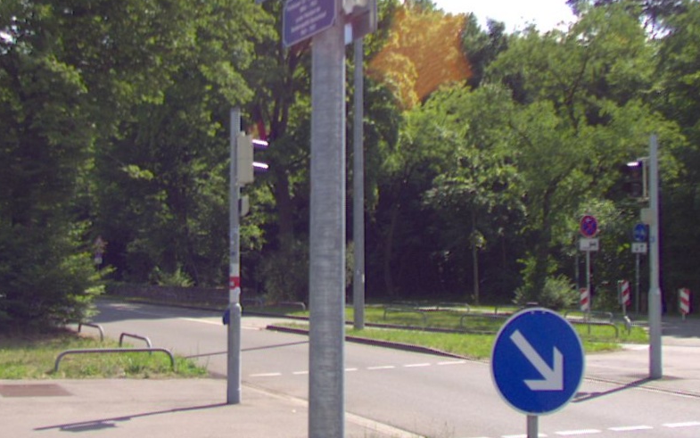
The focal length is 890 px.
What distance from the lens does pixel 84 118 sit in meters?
18.6

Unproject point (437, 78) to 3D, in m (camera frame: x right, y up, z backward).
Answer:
(5.10, 8.44, -57.23)

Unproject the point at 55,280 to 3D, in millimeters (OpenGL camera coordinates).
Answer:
(-5899, -1197, -17176)

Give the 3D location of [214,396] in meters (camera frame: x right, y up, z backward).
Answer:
(-1.84, -2.32, -11.82)

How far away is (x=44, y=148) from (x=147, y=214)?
34.4 meters

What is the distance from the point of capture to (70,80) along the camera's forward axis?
53.1 feet

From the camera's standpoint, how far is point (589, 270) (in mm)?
43298

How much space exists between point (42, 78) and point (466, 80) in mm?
37448

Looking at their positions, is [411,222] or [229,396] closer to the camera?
[229,396]

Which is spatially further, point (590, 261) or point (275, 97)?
point (590, 261)

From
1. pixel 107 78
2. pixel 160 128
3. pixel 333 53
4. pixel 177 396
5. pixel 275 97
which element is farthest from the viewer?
pixel 160 128

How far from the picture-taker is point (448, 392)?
12428mm

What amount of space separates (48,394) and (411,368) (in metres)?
6.60

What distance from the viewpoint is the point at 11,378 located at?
40.6 ft

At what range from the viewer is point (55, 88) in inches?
656

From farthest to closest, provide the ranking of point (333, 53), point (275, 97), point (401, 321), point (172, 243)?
point (172, 243) > point (275, 97) > point (401, 321) > point (333, 53)

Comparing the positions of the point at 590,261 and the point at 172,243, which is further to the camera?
the point at 172,243

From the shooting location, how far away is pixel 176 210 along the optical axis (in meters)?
46.0

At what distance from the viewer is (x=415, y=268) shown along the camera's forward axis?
60749 mm

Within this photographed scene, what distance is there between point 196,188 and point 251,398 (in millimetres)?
34046

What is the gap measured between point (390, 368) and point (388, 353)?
2366 mm

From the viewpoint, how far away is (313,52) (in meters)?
4.47

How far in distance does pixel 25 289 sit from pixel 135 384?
5402 mm
